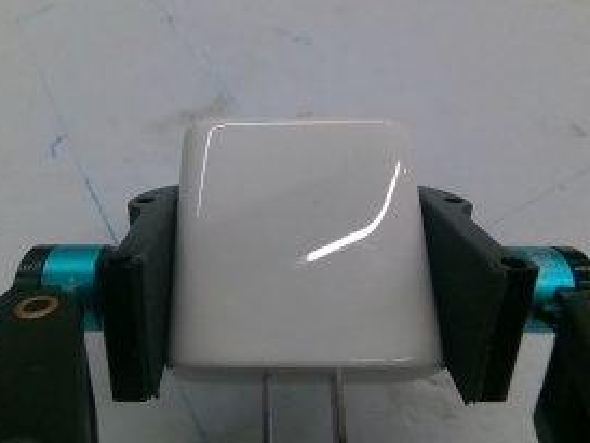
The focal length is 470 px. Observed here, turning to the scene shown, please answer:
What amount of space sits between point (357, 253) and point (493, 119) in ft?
0.336

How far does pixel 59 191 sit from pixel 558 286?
0.134 metres

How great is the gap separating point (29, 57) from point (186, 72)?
0.062 metres

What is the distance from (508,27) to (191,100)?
0.120m

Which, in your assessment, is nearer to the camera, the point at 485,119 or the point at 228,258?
the point at 228,258

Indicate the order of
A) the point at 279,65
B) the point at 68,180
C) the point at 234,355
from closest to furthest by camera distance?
1. the point at 234,355
2. the point at 68,180
3. the point at 279,65

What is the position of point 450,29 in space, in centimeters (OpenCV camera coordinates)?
(5.7, -7.1, 17.8)

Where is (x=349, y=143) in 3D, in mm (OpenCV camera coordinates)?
(10, -15, 90)

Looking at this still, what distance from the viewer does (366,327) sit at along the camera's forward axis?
0.079 metres

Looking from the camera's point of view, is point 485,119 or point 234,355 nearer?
point 234,355

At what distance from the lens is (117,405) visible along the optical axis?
0.115 m

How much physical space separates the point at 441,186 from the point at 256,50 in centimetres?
8.2

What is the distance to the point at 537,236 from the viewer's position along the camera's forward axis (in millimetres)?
140

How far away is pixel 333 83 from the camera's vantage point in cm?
16.5

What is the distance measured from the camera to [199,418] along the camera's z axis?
0.115 m

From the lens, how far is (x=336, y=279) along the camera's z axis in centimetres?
8.0

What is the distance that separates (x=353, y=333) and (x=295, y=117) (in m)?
0.096

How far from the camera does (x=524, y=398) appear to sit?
0.383ft

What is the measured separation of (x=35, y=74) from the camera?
6.46 inches

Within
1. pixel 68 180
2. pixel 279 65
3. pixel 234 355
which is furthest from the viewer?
pixel 279 65

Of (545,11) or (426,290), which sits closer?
(426,290)

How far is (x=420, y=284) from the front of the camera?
8.1 cm

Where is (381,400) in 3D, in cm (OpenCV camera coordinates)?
(2.1, 4.4, 11.8)
